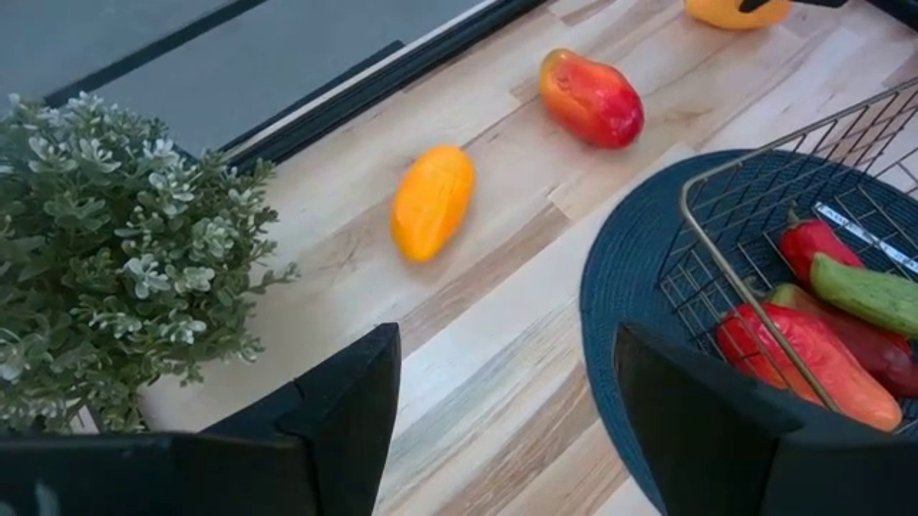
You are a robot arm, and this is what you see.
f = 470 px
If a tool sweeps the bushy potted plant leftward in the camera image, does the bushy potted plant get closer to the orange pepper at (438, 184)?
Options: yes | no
no
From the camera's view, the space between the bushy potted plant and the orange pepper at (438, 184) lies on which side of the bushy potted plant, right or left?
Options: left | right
right
